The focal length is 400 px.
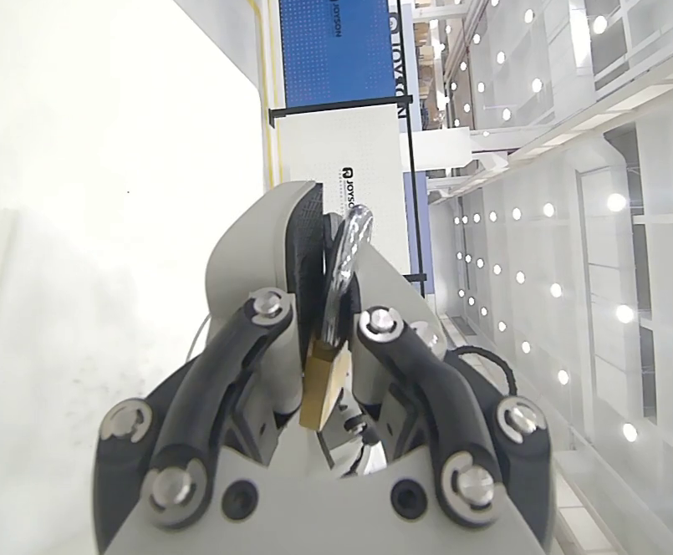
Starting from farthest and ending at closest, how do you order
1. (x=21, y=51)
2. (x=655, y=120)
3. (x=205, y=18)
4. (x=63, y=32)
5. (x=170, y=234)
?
(x=655, y=120)
(x=205, y=18)
(x=170, y=234)
(x=63, y=32)
(x=21, y=51)

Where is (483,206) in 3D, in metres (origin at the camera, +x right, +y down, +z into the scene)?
(2.529, -1.220, 6.753)

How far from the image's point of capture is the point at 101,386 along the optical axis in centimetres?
31.0

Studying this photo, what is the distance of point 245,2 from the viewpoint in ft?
8.425

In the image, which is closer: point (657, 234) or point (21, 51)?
point (21, 51)

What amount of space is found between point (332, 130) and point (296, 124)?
316mm

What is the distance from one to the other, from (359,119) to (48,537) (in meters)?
3.265

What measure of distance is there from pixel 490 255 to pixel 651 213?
2.926 meters

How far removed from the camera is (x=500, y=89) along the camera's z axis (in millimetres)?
5705

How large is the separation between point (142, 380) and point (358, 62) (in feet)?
10.845

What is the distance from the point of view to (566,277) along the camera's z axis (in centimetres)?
540.2

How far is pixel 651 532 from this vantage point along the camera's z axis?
4329mm

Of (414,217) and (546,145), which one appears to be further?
(546,145)

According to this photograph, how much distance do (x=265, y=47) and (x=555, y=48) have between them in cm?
382.0

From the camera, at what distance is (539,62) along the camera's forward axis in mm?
4988

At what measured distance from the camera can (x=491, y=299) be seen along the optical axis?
22.968 ft

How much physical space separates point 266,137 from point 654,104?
13.048ft

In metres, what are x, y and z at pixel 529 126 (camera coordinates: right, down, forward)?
(2.665, -2.059, 5.237)

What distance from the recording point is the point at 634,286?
4445 mm

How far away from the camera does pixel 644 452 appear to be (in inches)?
176.34

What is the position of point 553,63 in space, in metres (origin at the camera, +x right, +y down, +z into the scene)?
(2.751, -2.668, 4.655)

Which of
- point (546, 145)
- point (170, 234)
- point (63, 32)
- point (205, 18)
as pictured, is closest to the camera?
point (63, 32)

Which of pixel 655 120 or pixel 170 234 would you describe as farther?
pixel 655 120
